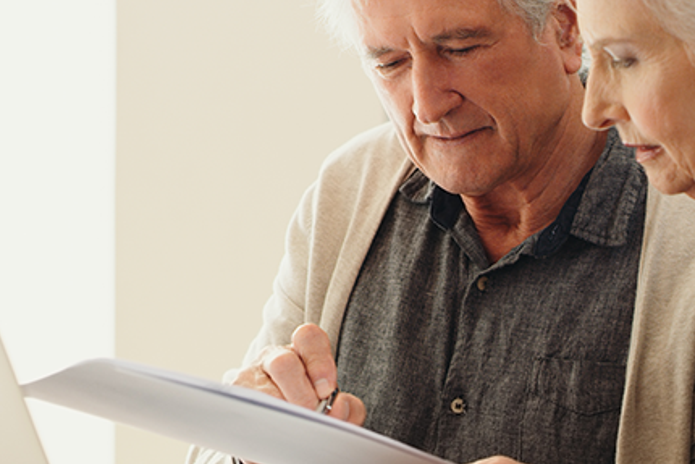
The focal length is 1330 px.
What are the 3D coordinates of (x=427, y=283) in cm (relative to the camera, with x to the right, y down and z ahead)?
(11, 7, 176)

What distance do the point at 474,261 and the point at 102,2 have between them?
1310 mm

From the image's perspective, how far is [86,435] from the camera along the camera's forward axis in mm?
2845

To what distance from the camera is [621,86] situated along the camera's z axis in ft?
4.01

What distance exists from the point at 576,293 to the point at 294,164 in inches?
49.6

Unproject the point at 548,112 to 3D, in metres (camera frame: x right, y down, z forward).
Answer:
(0.26, -0.15, 1.70)

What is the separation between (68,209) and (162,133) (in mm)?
324

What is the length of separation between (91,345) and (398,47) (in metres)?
1.34

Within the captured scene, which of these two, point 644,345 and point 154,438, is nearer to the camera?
point 644,345

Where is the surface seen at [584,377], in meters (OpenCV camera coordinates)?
(0.28, 0.18, 1.59)

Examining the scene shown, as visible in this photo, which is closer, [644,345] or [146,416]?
[146,416]

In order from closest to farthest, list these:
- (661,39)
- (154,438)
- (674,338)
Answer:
(661,39) → (674,338) → (154,438)

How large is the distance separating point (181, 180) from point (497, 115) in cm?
118

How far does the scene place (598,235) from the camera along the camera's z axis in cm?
165

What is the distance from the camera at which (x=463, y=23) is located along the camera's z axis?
1.62 meters

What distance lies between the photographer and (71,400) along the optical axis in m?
1.11

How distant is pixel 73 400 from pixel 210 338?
5.33 feet

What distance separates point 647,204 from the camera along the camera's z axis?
5.37 ft

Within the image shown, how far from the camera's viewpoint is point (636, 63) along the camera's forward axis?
1191 mm

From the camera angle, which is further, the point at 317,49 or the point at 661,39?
the point at 317,49

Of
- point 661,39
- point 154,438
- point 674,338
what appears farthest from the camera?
point 154,438

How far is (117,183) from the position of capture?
267 centimetres

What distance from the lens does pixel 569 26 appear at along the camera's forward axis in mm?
1709
